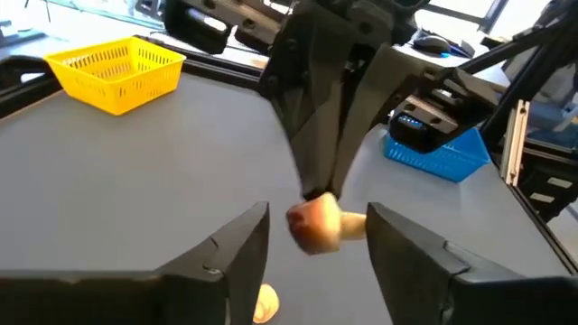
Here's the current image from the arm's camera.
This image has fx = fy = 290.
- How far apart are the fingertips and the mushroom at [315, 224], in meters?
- 0.009 m.
